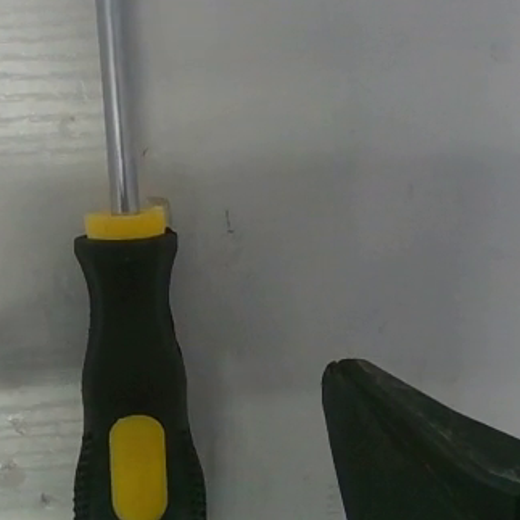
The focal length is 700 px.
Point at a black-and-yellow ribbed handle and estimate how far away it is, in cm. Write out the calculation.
Pixel: (137, 443)
Opposite edges: (83, 434), (189, 429)
Size in the image = √((189 - 83)² + (434 - 429)²) = 106 px
True size ≈ 2.2 cm
Depth = focal length · true size / size in the image = 700 · 2.2 / 106 = 14.5 cm
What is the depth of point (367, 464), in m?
0.119
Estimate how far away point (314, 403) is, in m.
0.169
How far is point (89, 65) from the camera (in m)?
0.145
